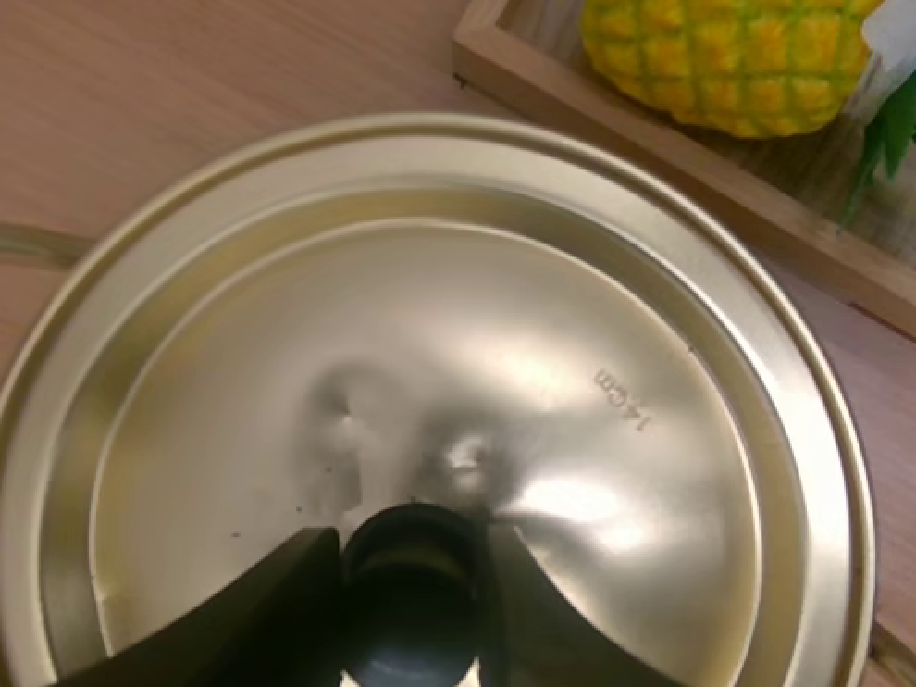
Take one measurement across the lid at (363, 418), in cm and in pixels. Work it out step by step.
Physical size ≈ 16.1 cm
Edge pixels: (3, 387), (861, 462)
Apparent size = √((861 − 3)² + (462 − 387)²) = 861 px
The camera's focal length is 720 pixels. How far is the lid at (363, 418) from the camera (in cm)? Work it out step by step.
Depth = focal length × physical size ÷ apparent size = 720 × 16.1 ÷ 861 = 13.5 cm
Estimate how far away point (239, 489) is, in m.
0.145
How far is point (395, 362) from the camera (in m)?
0.143
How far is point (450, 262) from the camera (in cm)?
13.9
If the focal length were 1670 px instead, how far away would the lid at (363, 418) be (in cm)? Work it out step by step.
Depth = focal length × physical size ÷ apparent size = 1670 × 16.1 ÷ 861 = 31.2 cm
